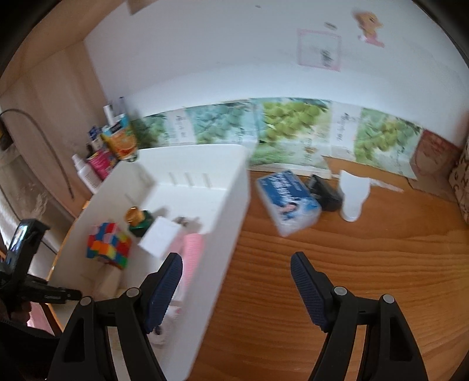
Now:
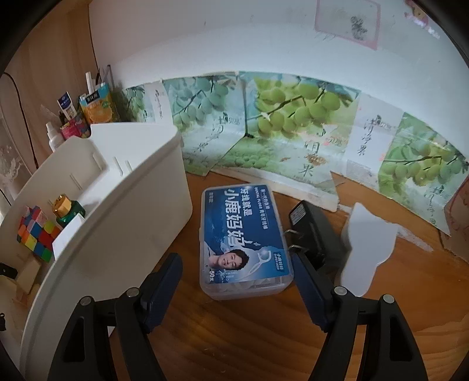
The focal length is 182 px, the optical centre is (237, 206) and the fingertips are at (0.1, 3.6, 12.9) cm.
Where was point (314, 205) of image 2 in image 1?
[319, 177]
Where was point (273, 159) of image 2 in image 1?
[284, 155]
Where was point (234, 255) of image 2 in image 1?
[290, 205]
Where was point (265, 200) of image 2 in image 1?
[293, 178]
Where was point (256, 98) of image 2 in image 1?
[263, 115]
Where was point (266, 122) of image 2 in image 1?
[273, 131]
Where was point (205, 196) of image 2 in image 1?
[259, 182]
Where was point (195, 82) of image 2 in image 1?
[216, 108]
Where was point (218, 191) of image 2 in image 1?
[266, 178]
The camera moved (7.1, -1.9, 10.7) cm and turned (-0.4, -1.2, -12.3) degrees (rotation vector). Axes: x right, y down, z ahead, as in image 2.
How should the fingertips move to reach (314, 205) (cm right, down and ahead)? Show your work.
In image 1: (319, 177)
Lens distortion: too large to triangulate
Depth ~ 14.1 cm
Right of the camera ~ 6.3 cm
Down from the camera ~ -0.1 cm
Offset = (right, down, depth) - fingertips = (6.3, -0.1, 14.1) - (0.1, 3.6, 12.9) = (6.2, -3.7, 1.2) cm
Is that point where the fingertips would close? no
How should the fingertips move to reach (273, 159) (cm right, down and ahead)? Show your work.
In image 1: (284, 155)
Lens distortion: too large to triangulate
Depth ~ 22.1 cm
Right of the camera ~ 4.6 cm
Down from the camera ~ -5.9 cm
Offset = (right, down, depth) - fingertips = (4.6, -5.9, 22.1) - (0.1, 3.6, 12.9) = (4.5, -9.5, 9.2) cm
Is that point where the fingertips would close? no
